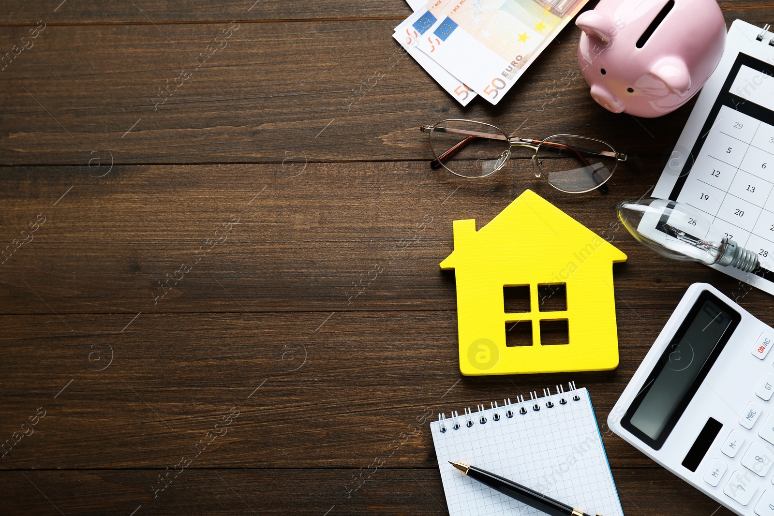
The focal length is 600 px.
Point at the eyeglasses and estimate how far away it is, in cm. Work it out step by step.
Pixel: (545, 158)
Opposite edges: (420, 129), (625, 160)
Span in the image = sqrt((625 - 420)^2 + (160 - 129)^2) = 207 px
True span ≈ 14.5 cm
Depth = focal length * true span / span in the image = 600 * 14.5 / 207 = 42.0 cm
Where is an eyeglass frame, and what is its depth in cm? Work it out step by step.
Pixel: (515, 143)
Opposite edges: (420, 129), (625, 160)
Span in the image = sqrt((625 - 420)^2 + (160 - 129)^2) = 207 px
True span ≈ 14.6 cm
Depth = focal length * true span / span in the image = 600 * 14.6 / 207 = 42.3 cm
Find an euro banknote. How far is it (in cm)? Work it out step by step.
Pixel: (427, 63)
Opposite edges: (400, 24), (467, 104)
Span in the image = sqrt((467 - 400)^2 + (104 - 24)^2) = 104 px
True span ≈ 7.4 cm
Depth = focal length * true span / span in the image = 600 * 7.4 / 104 = 42.7 cm
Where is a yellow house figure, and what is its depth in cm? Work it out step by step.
Pixel: (533, 268)
Opposite edges: (491, 220), (578, 371)
Span in the image = sqrt((578 - 491)^2 + (371 - 220)^2) = 174 px
True span ≈ 11.8 cm
Depth = focal length * true span / span in the image = 600 * 11.8 / 174 = 40.7 cm
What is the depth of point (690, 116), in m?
0.42
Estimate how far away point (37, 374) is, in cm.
42.5
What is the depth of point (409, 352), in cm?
41.5
